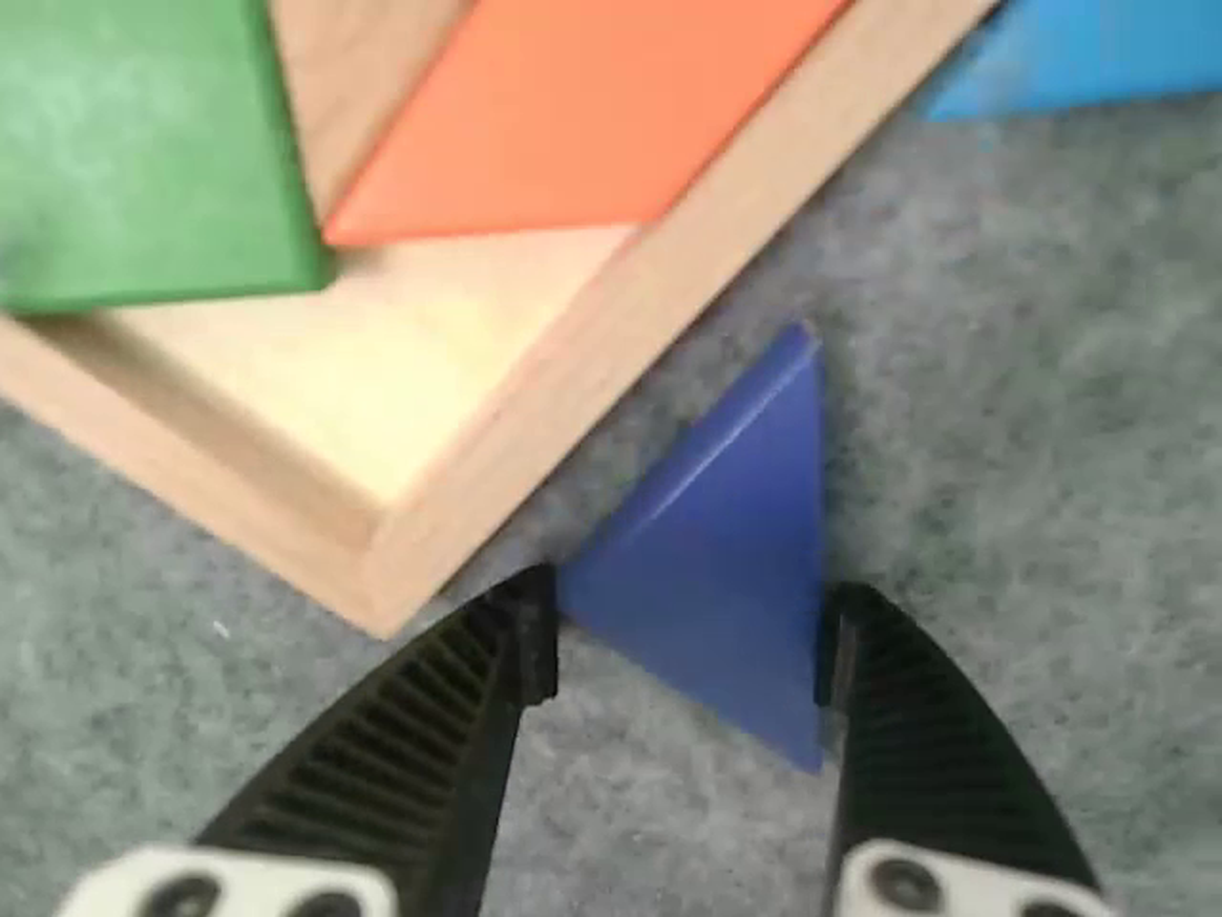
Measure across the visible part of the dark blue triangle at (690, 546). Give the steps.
Real span ≈ 3.0 cm
Edge pixels: (583, 546), (824, 548)
Apparent span = √((824 − 583)² + (548 − 546)²) = 241 px
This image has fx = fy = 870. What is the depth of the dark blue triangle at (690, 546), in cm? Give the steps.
Distance from the camera = focal length × real span / apparent span = 870 × 3.0 / 241 = 10.8 cm
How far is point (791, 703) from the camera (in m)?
0.115
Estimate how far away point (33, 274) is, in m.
0.088
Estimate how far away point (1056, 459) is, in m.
0.108
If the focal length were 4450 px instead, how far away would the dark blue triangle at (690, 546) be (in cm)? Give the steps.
Distance from the camera = focal length × real span / apparent span = 4450 × 3.0 / 241 = 55.4 cm
